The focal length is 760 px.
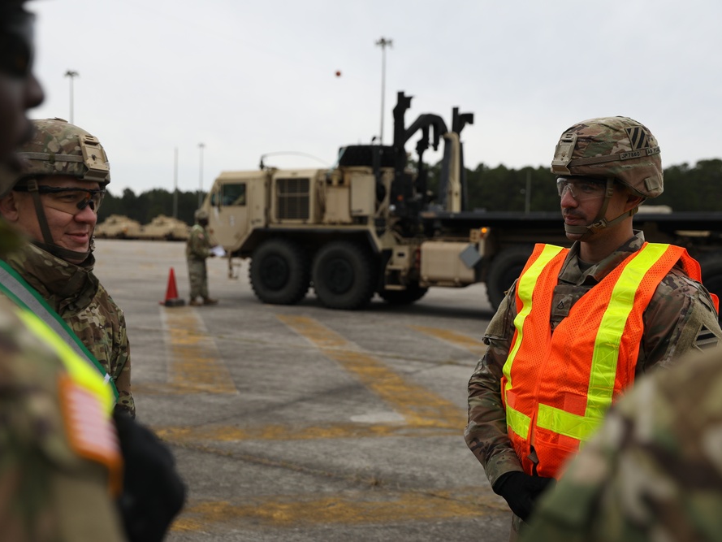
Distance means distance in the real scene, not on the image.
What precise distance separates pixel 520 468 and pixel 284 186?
12.4 metres

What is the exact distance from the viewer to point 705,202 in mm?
45427

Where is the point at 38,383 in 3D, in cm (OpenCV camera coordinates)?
(-32, 11, 75)

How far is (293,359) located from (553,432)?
6.37 meters

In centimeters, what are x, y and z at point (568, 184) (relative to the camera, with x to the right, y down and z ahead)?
(68, -28, 248)

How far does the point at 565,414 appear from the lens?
2.11 metres

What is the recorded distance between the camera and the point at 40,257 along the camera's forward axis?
233 centimetres

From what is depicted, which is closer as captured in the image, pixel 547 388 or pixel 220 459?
pixel 547 388

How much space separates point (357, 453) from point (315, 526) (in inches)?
48.4

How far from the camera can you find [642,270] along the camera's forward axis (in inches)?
85.8

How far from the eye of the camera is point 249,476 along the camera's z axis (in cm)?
455

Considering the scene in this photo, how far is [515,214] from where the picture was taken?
39.8 ft

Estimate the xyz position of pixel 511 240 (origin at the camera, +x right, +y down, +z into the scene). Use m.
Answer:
(2.50, -0.51, 12.62)

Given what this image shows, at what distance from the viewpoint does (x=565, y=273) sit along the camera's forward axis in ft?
7.83

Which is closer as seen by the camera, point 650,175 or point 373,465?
point 650,175

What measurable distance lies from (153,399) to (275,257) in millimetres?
7784

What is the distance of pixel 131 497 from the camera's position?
0.95m

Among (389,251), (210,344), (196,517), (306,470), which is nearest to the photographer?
(196,517)

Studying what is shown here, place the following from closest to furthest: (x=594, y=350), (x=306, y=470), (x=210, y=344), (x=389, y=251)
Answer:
(x=594, y=350) < (x=306, y=470) < (x=210, y=344) < (x=389, y=251)

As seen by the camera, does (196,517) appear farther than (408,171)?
No

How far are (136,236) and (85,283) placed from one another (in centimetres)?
5559

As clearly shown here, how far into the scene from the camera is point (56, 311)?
2403mm

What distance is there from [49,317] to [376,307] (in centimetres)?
1212
